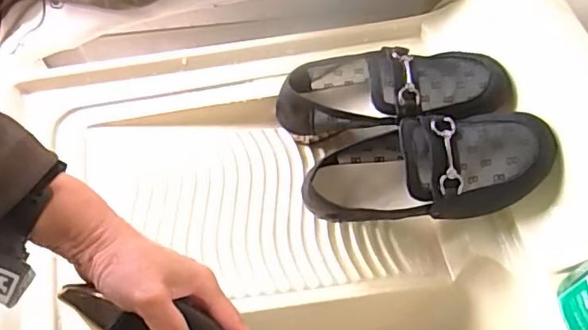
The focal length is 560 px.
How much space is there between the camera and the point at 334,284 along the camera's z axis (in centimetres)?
54.4

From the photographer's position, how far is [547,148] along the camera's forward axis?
1.626 feet

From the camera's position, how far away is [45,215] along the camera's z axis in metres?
0.372

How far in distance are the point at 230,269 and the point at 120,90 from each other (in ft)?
0.769

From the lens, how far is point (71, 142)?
1.886ft

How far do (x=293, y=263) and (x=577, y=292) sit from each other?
0.814 feet

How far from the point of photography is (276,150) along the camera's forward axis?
616mm

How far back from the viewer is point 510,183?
1.642 feet

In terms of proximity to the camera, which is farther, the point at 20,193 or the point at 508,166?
the point at 508,166

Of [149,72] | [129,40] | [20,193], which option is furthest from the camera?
[129,40]

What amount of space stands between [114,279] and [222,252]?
17.5 cm

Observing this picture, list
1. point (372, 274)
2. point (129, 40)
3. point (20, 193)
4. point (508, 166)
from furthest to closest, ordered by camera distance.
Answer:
point (129, 40), point (372, 274), point (508, 166), point (20, 193)

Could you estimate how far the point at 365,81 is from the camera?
62.1 cm

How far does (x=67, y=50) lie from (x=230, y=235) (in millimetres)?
327

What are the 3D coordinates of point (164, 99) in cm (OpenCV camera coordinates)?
(-14.1, -7.1, 60.6)

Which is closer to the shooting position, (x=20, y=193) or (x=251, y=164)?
(x=20, y=193)

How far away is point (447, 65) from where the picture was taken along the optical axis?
1.853ft

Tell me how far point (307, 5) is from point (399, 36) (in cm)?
12.5

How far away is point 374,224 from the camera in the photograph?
22.62 inches

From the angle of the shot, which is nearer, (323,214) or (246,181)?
(323,214)

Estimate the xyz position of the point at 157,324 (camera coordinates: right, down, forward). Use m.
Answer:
(-0.092, 0.108, 0.377)

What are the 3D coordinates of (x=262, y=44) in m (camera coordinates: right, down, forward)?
(-0.036, -0.137, 0.631)

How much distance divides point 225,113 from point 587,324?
40.0cm
